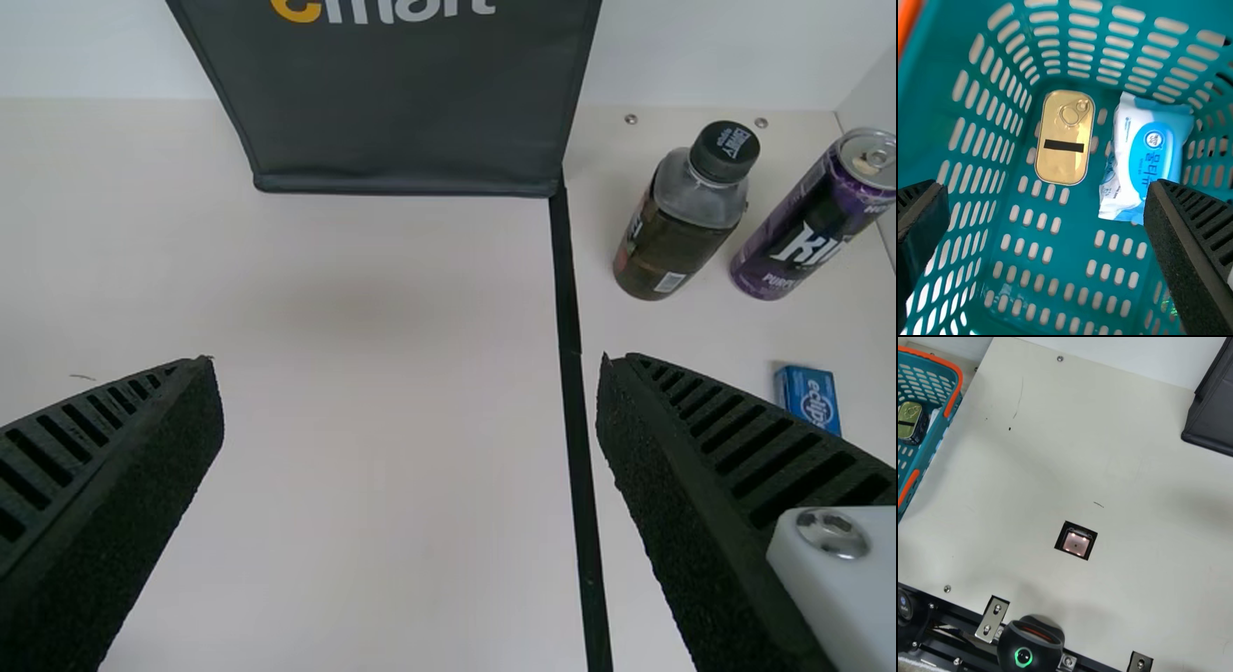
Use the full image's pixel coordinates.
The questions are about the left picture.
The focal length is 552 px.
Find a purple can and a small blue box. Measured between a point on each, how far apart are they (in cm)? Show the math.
Purple can: pixel (820, 216), depth ≈ 39.8 cm
Small blue box: pixel (808, 399), depth ≈ 43.6 cm
Difference in the image plane ≈ 14.0 cm
Depth difference = 43.6 - 39.8 = 3.8 cm
Total distance = sqrt(difference in the image plane^2 + depth difference^2) = sqrt(14.0^2 + 3.8^2) = 14.5 cm
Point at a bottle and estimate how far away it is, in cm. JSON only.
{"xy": [686, 210], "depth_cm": 38.5}
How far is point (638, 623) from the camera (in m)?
0.39
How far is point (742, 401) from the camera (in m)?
0.09
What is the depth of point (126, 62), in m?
0.55
